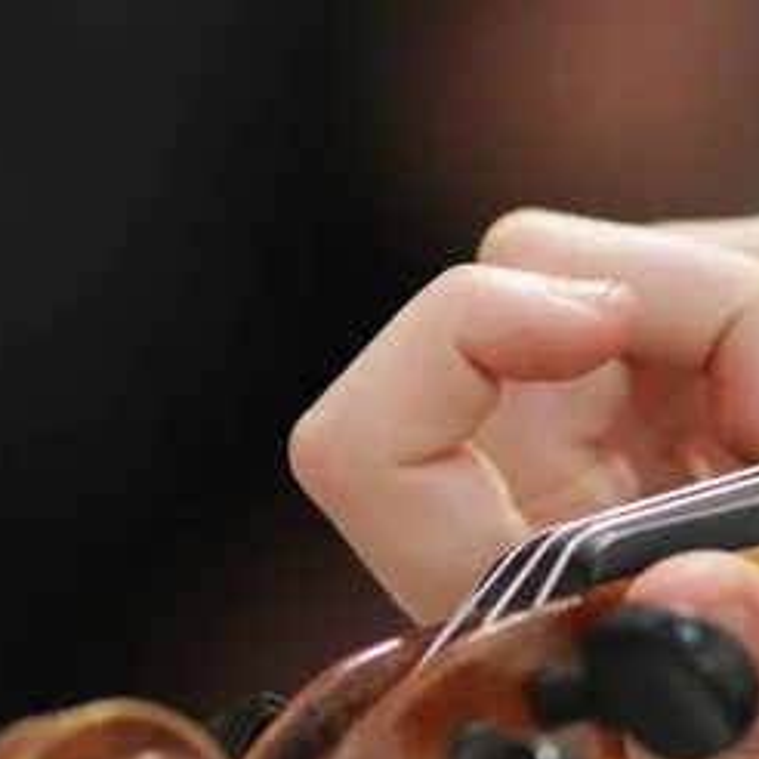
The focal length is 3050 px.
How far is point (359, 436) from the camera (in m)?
0.529
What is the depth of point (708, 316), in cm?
57.4
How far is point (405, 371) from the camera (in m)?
0.524
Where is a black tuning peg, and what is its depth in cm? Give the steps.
Pixel: (655, 683)
Endpoints: (541, 674), (757, 692)
Apparent size = √((757 − 541)² + (692 − 674)²) = 217 px
Physical size ≈ 2.9 cm
Depth = focal length × physical size ÷ apparent size = 3050 × 2.9 ÷ 217 = 40.8 cm
